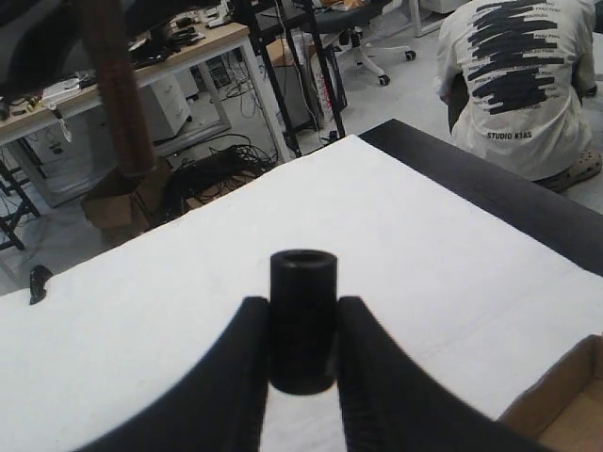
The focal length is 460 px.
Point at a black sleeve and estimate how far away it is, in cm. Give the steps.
Location: (303, 315)
Endpoints: (302, 250), (302, 395)
Span in the image = 395 - 250 = 145 px
True span ≈ 3.5 cm
Depth = focal length × true span / span in the image = 460 × 3.5 / 145 = 11.1 cm
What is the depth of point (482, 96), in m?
1.31
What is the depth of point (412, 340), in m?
0.40
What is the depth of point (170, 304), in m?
0.53
